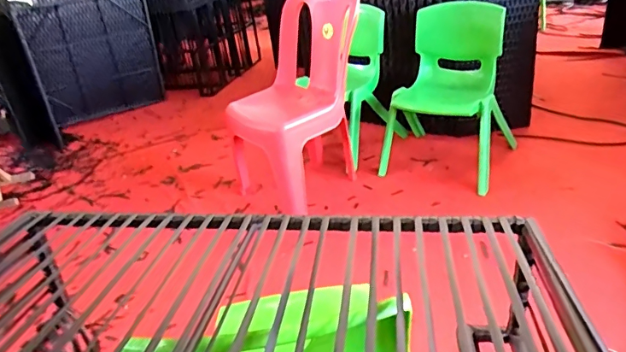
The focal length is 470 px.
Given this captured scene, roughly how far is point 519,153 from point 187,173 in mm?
1208

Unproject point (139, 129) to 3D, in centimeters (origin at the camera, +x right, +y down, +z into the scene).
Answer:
(-88.2, -23.8, 242.3)

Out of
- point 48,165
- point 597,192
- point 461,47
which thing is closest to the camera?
point 597,192

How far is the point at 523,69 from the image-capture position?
1681mm

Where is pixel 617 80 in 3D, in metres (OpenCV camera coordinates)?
(1.311, -0.411, 2.016)

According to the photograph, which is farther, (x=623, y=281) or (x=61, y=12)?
(x=61, y=12)

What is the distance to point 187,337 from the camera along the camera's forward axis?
41.6cm

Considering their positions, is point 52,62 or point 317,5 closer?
point 317,5

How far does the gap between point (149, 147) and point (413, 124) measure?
3.729ft

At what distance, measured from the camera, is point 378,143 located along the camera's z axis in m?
1.730

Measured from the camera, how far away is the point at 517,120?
1.744 m

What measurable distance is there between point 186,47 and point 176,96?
0.307 m

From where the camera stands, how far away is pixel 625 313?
996mm

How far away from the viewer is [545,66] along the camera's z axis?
7.244ft

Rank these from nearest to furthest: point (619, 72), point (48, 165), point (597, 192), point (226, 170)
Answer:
point (597, 192), point (226, 170), point (619, 72), point (48, 165)

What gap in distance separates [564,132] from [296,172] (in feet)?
3.362

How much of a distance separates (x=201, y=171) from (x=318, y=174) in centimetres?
48.1

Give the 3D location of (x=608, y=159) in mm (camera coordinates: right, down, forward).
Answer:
(952, -54, 1513)

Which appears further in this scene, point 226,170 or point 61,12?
point 61,12

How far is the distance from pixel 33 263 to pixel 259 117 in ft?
3.274

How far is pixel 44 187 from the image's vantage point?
1937mm

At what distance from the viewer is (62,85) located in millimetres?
2320

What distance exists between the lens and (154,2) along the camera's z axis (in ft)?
8.310
